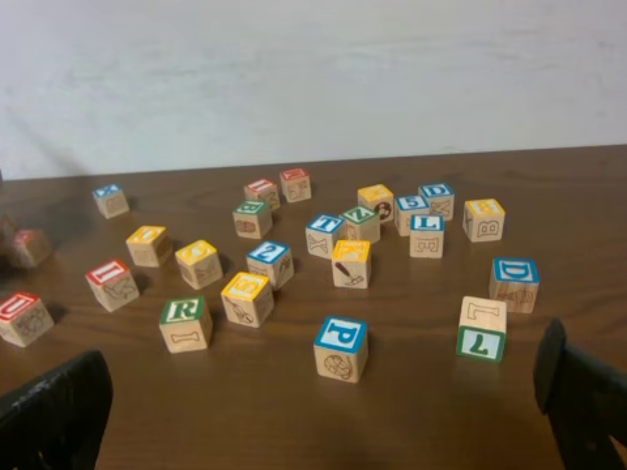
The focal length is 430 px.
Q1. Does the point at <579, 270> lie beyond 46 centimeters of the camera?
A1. no

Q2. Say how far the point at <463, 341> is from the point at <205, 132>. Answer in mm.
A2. 469

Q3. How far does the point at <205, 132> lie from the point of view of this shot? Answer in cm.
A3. 61

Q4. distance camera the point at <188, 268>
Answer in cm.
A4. 38

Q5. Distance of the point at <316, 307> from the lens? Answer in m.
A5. 0.36

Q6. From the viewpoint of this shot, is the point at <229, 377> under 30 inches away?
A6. yes

